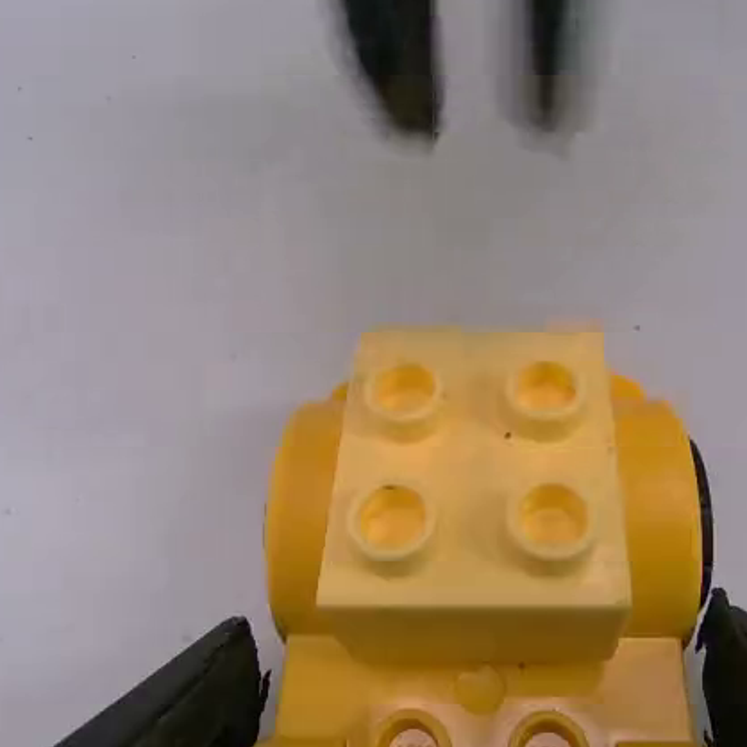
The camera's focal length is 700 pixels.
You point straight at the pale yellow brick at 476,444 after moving 0.1 cm to the left and 3.3 cm up.
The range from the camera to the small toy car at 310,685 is 8.4 cm.
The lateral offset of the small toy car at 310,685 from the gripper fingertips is 2.0 cm to the left.
